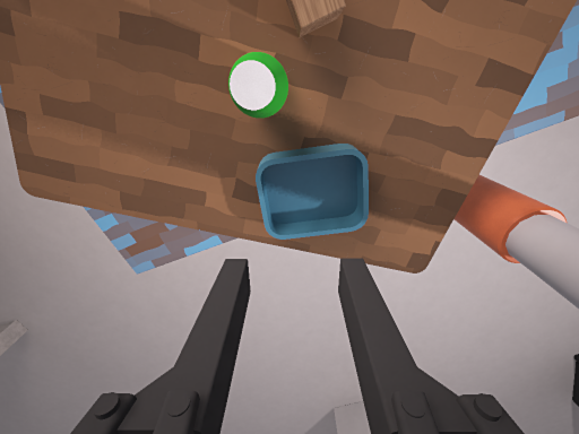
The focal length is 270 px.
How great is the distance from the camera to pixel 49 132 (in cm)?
32.5

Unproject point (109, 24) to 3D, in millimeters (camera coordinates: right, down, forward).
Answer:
(-187, -200, 278)

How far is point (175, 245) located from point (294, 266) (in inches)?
46.72

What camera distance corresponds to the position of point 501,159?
4.198 ft

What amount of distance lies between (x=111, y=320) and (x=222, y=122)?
191.7 cm

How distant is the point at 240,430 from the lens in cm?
226.6

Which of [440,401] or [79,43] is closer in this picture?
[440,401]

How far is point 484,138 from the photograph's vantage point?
330 millimetres

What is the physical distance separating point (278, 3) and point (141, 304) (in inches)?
71.76

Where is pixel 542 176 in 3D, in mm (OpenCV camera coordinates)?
(1242, -197, 1317)

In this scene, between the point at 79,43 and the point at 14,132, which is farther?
the point at 14,132

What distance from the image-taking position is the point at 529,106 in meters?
0.32

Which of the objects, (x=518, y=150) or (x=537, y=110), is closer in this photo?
(x=537, y=110)

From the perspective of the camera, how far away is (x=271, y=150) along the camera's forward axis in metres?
0.34

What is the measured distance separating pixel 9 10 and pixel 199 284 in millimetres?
1477

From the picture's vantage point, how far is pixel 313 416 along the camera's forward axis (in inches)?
86.03

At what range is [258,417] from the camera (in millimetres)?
2189
